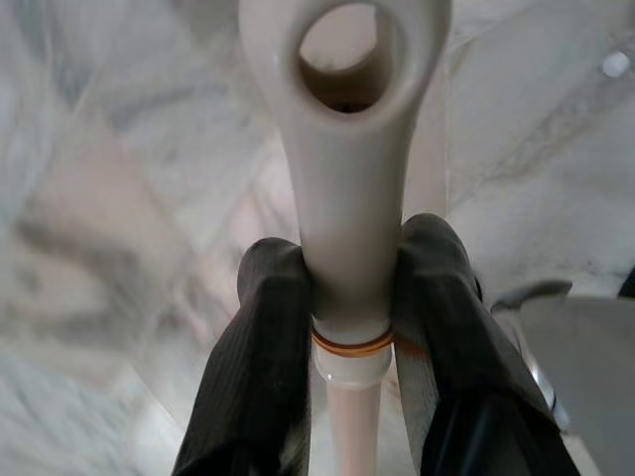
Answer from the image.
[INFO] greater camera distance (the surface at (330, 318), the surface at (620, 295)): the surface at (620, 295)
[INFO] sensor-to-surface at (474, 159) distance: 60.6 cm
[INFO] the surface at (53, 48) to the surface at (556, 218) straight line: 87.1 cm
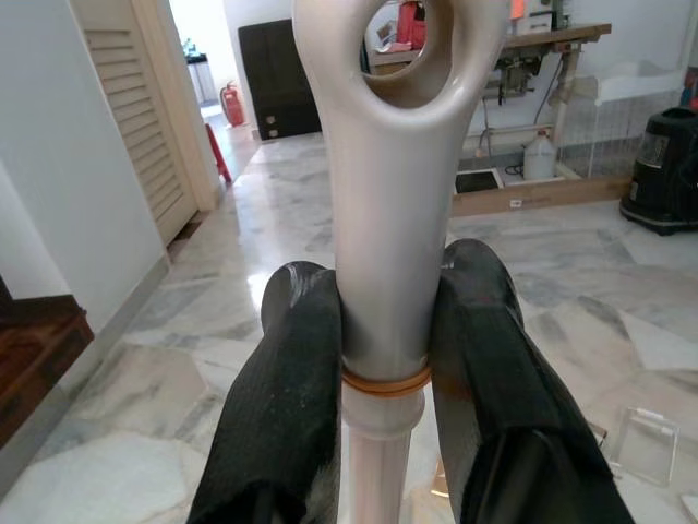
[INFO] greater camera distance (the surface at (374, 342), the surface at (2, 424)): the surface at (2, 424)
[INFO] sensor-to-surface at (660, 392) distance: 104.7 cm
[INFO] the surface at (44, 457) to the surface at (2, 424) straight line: 13.8 cm
